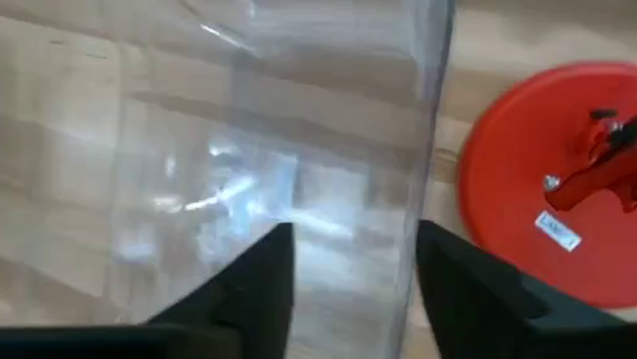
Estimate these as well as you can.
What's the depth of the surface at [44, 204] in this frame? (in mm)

It's roughly 389 mm from the lens.

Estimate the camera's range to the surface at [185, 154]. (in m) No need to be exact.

0.34 m, roughly.

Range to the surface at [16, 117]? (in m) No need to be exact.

0.39 m, roughly.

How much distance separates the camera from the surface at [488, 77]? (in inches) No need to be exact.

I'd say 11 in.

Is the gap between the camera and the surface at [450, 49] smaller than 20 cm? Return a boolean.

false

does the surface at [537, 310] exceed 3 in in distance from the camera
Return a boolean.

false

